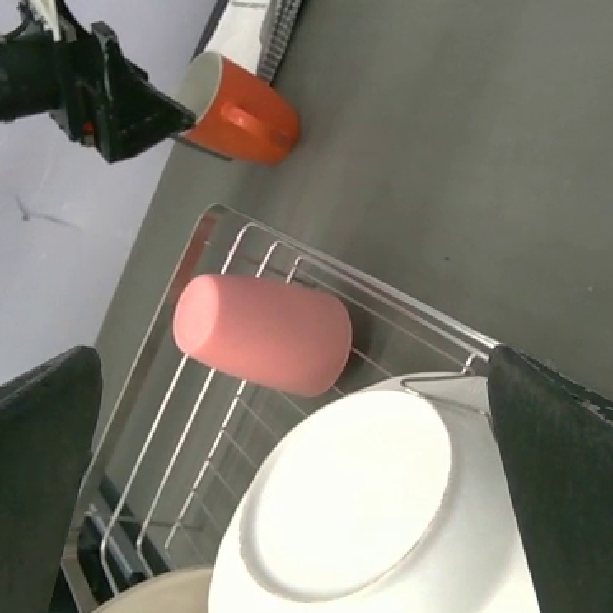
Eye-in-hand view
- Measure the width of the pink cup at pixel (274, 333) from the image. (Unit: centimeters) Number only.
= 6.9
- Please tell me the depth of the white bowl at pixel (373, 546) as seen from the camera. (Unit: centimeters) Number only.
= 26.8
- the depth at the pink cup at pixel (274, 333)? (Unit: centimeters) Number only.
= 41.6
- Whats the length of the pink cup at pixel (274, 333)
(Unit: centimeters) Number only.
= 12.1
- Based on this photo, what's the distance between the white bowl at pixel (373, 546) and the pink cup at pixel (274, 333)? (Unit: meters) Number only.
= 0.174
